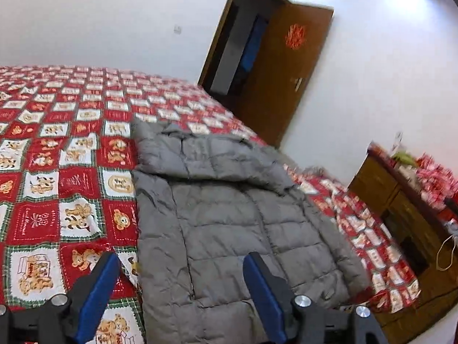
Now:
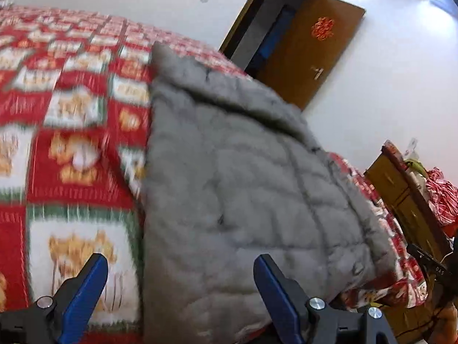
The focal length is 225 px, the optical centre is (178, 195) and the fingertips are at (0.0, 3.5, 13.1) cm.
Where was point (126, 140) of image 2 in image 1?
[122, 242]
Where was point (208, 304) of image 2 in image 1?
out of view
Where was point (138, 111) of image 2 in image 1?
[127, 207]
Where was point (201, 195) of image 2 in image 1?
[176, 280]
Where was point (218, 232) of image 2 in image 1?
[189, 304]
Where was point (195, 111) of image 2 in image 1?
[172, 196]
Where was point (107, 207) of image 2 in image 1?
[118, 299]
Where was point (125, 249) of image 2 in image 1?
[133, 322]
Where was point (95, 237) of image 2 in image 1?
[115, 318]
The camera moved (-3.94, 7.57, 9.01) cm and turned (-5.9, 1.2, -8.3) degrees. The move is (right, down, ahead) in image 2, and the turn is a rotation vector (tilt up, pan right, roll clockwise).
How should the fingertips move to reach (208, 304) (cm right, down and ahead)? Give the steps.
In image 1: out of view, so can't triangulate
Estimated depth ≈ 13.0 cm
Right of the camera ≈ 1.9 cm
Down from the camera ≈ 6.9 cm
Offset = (right, down, depth) - fingertips = (1.9, 6.9, 13.0) - (0.0, 3.5, 13.1) = (1.9, 3.4, -0.1) cm
Between the fingers? no
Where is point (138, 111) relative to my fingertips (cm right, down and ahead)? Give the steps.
In image 1: (127, 207)
Lens distortion: too large to triangulate
Estimated depth ≈ 26.1 cm
Right of the camera ≈ -4.9 cm
Down from the camera ≈ -10.4 cm
Offset = (right, down, depth) - fingertips = (-4.9, -10.4, 26.1) - (0.0, 3.5, 13.1) = (-4.9, -13.9, 13.0) cm
Between the fingers? no
